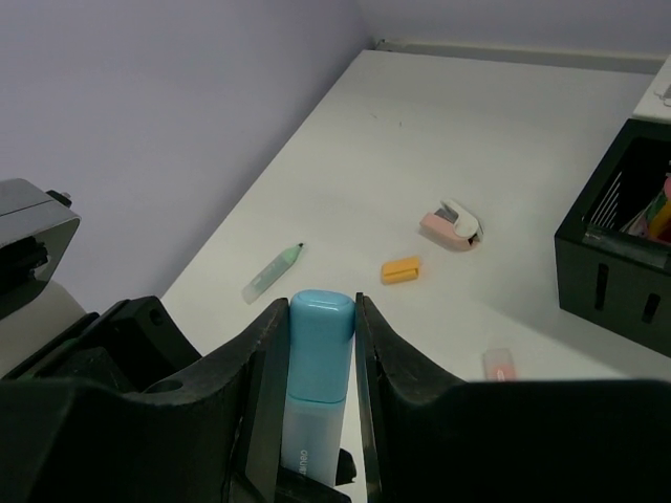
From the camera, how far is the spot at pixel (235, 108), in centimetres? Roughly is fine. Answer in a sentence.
In camera coordinates, the spot at pixel (235, 108) has a depth of 63 cm.
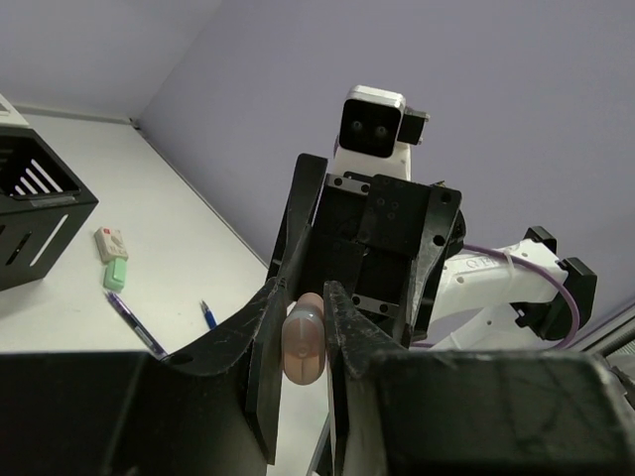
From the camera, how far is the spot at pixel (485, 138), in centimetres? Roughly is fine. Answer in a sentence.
In camera coordinates, the spot at pixel (485, 138) has a depth of 75 cm.
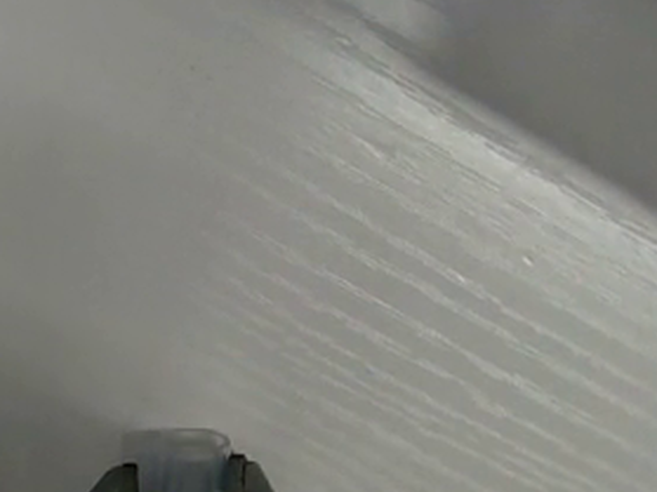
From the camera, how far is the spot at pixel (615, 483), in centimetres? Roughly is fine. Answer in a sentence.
In camera coordinates, the spot at pixel (615, 483) has a depth of 16 cm.
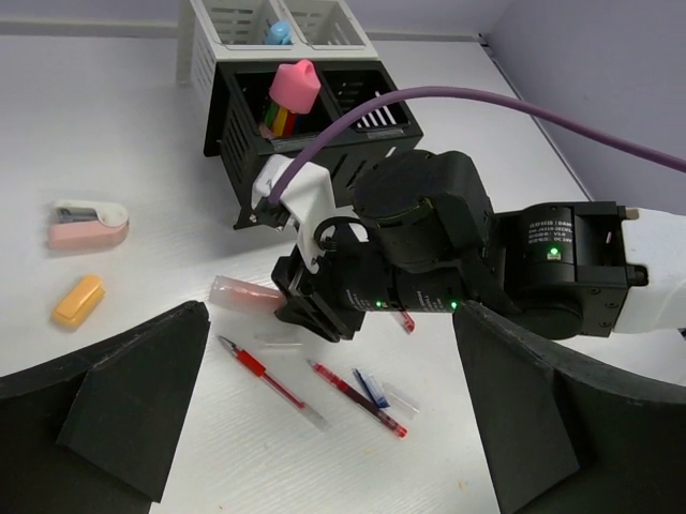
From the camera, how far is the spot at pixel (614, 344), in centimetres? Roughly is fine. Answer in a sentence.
In camera coordinates, the spot at pixel (614, 344) has a depth of 60 cm.
